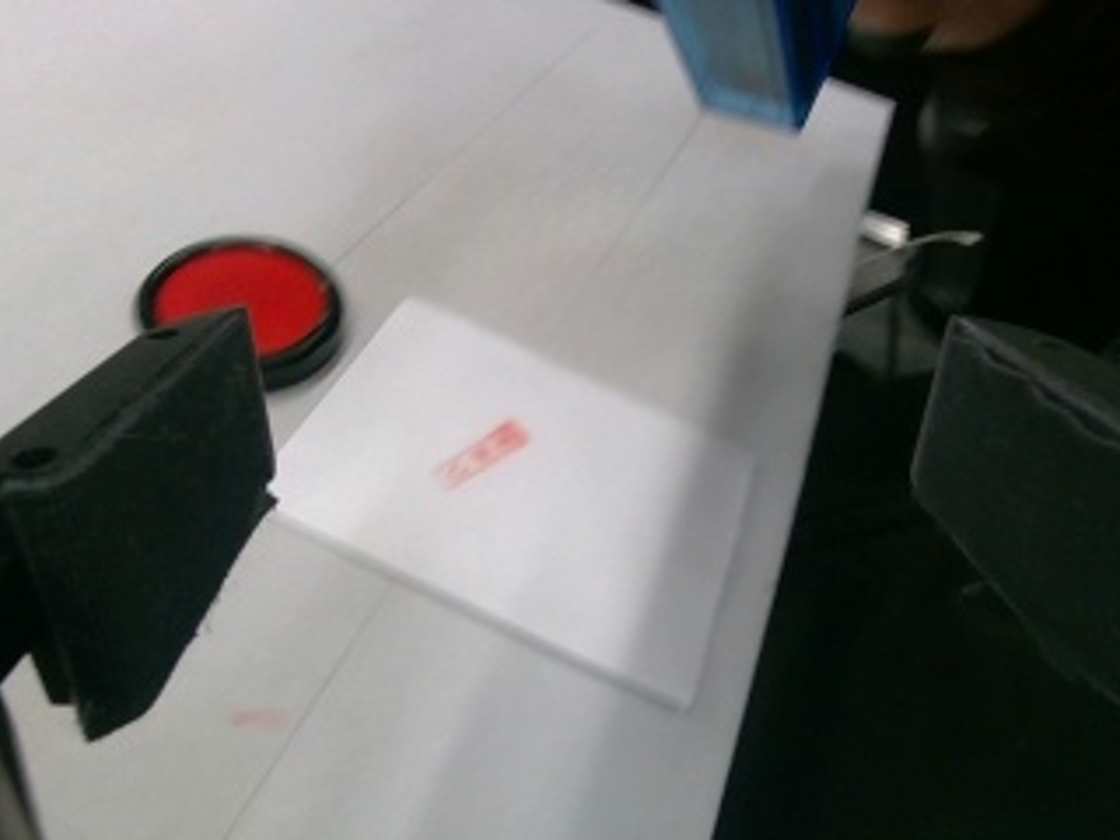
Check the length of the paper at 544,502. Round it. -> 15cm.
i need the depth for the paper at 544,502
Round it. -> 25cm.
